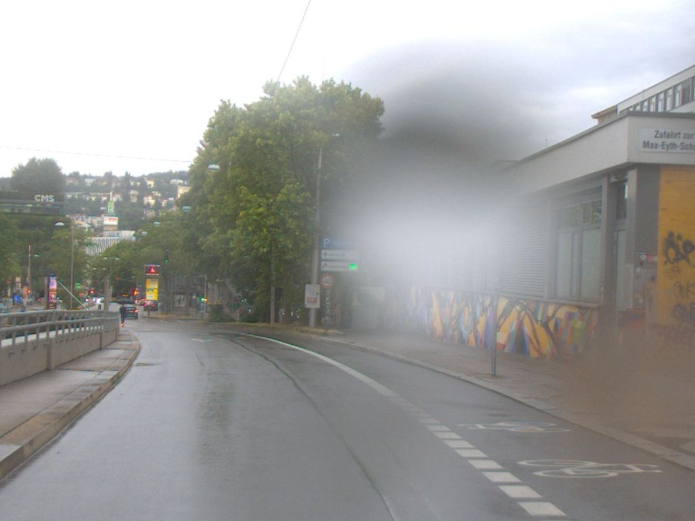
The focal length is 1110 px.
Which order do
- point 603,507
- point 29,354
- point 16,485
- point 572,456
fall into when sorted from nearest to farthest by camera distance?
1. point 603,507
2. point 16,485
3. point 572,456
4. point 29,354

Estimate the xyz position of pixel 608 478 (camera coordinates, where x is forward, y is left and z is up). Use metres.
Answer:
(9.54, -2.24, -1.78)

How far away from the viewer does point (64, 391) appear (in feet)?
52.9

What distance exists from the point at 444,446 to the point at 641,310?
1036 centimetres

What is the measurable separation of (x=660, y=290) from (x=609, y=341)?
2244mm

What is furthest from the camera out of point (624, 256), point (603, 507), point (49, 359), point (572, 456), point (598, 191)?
point (598, 191)

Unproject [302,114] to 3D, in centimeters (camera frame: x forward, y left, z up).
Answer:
(5862, 237, 734)

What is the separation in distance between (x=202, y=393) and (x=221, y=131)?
177 feet

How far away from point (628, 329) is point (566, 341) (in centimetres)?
461

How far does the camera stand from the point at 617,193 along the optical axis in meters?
22.5

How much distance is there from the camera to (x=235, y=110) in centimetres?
7164

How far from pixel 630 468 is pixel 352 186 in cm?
4727

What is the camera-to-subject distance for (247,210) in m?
56.5

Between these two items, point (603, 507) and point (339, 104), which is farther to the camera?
point (339, 104)

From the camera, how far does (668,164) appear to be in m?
20.4

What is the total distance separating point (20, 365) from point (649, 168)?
11669mm

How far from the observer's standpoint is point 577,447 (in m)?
11.3

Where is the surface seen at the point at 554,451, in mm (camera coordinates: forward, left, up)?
(11001, -2055, -1808)

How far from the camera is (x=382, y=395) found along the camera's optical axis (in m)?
17.6

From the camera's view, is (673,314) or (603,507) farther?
(673,314)

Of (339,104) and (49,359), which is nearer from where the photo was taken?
(49,359)

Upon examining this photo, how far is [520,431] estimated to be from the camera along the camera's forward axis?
1278cm

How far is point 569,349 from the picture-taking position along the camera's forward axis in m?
24.9
